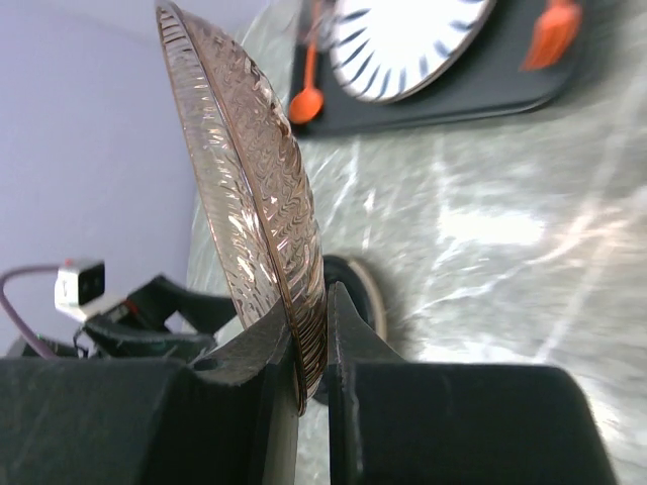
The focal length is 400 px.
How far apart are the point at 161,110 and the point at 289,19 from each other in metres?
0.369

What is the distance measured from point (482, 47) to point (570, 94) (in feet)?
0.285

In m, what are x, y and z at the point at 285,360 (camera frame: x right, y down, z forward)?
(-0.009, 0.024, 0.078)

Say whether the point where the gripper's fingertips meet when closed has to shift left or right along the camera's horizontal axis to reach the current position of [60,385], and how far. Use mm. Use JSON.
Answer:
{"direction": "left", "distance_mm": 17}

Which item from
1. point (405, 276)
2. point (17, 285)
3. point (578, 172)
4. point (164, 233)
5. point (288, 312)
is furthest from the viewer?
point (164, 233)

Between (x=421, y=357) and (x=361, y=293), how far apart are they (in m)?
0.077

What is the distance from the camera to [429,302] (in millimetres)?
350

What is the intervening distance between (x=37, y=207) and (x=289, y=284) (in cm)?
75.1

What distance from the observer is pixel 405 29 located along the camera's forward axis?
0.377 metres

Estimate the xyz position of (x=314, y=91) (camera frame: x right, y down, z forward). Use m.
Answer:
(-0.020, -0.184, 0.488)

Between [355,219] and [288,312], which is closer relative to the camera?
[288,312]

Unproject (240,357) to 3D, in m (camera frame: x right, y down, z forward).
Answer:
(-0.018, 0.023, 0.078)

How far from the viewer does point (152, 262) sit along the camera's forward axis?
0.796 meters

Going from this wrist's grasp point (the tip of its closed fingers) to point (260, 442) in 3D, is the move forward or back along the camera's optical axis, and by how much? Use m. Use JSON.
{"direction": "back", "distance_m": 0.092}

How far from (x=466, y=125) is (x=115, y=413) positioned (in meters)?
0.345

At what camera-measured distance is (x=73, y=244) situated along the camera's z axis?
0.712 metres

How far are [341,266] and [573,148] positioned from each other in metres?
0.219

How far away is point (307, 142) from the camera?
1.660 feet

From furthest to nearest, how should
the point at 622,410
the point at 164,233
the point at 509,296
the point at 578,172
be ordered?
the point at 164,233
the point at 509,296
the point at 578,172
the point at 622,410

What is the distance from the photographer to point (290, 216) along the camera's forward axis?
0.115m

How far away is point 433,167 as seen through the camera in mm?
354

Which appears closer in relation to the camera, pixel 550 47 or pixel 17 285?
pixel 550 47

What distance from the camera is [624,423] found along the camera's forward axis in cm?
23.6

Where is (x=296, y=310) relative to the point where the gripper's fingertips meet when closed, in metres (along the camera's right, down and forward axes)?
(-0.004, 0.001, -0.040)

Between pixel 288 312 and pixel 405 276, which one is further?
pixel 405 276

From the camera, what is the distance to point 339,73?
0.436m

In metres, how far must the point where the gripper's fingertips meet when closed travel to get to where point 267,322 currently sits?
0.051
